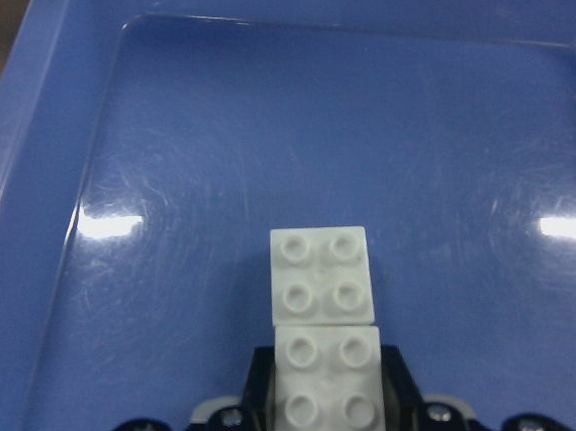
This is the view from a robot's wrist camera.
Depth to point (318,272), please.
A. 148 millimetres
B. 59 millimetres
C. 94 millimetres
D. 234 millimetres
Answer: A.
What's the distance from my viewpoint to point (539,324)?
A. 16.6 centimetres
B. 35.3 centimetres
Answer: A.
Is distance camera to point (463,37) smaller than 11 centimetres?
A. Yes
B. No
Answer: B.
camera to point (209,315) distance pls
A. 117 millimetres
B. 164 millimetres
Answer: B.
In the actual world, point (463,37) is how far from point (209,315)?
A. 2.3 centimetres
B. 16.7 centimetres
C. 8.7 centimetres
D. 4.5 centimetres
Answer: B.
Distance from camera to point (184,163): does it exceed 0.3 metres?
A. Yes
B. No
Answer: B.
